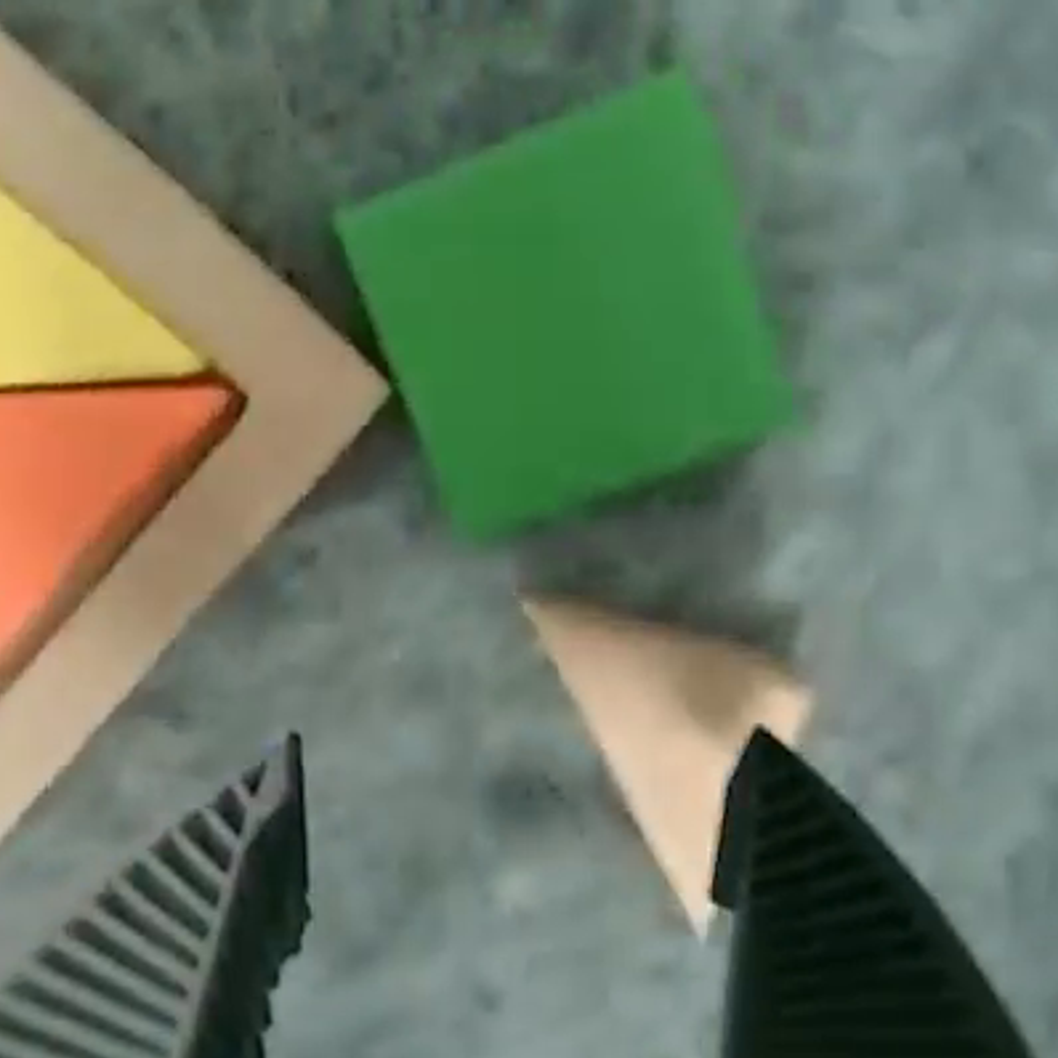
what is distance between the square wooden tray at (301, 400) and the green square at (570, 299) 2.7 cm.
